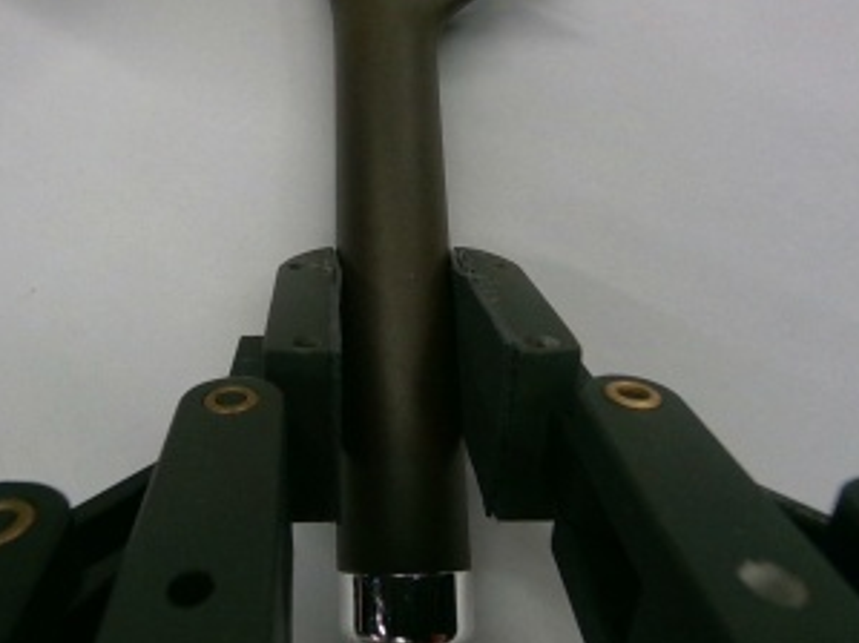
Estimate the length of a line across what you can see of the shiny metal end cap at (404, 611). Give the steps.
Physical size ≈ 1.6 cm
Edges: (343, 611), (469, 611)
Size in pixels = 469 − 343 = 126 px
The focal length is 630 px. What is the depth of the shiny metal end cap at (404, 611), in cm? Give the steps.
Distance from the camera = focal length × physical size / size in pixels = 630 × 1.6 / 126 = 8.0 cm
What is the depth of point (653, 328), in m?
0.107
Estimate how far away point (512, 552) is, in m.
0.099
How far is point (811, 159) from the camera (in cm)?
11.3
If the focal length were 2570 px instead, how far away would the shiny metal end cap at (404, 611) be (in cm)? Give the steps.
Distance from the camera = focal length × physical size / size in pixels = 2570 × 1.6 / 126 = 32.6 cm
